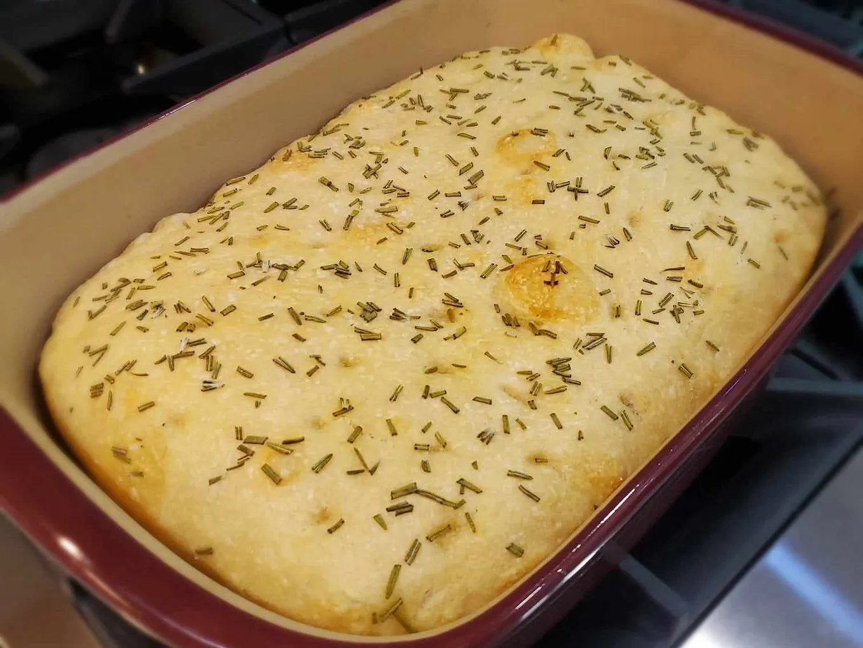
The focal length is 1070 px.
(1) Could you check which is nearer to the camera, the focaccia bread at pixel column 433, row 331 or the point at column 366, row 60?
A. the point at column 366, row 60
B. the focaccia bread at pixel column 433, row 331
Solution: B
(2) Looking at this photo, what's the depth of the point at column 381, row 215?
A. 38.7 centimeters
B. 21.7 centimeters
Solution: A
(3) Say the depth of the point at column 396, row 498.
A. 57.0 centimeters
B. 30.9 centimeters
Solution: B
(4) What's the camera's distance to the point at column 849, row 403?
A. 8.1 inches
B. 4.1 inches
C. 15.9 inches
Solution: C
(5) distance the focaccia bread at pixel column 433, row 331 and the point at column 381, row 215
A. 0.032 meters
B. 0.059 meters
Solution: B
